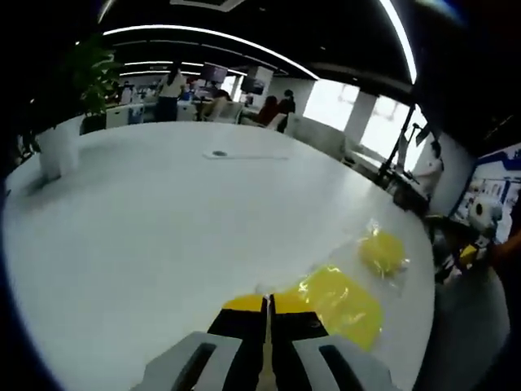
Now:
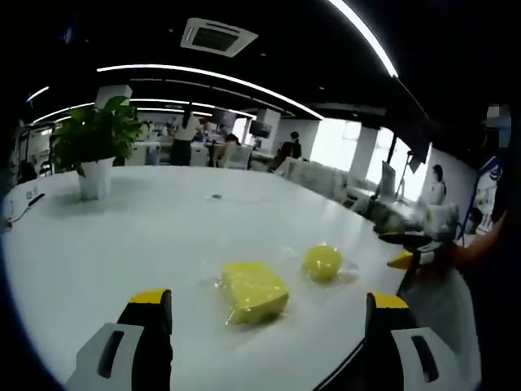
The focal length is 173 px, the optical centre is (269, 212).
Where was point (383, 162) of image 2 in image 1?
[400, 131]
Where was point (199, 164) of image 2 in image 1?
[188, 120]
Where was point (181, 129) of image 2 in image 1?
[166, 87]
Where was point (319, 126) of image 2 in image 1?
[314, 86]
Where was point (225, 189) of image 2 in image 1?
[227, 145]
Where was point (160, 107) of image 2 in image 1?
[144, 70]
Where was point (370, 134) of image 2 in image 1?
[368, 100]
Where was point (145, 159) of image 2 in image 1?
[127, 121]
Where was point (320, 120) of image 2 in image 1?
[315, 80]
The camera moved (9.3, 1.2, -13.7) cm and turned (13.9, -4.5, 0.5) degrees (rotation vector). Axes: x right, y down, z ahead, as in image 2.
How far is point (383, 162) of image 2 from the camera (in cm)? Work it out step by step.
Same point in image 1: (400, 131)
Lens distortion: too large to triangulate
Depth ≈ 82.3 cm
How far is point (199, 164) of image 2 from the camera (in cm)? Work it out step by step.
Same point in image 1: (188, 120)
Lens distortion: too large to triangulate
Depth ≈ 296.1 cm
